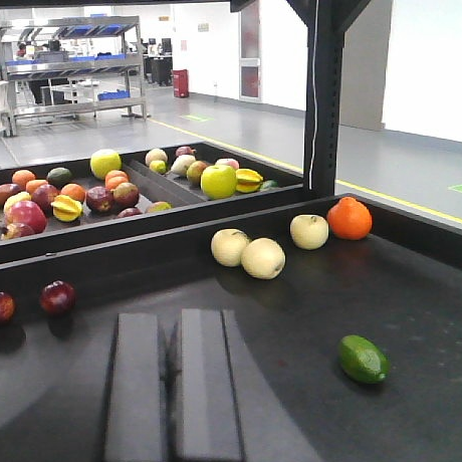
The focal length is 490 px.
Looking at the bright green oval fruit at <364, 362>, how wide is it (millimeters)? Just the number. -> 72
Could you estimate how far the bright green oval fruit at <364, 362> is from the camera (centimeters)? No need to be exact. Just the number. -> 66
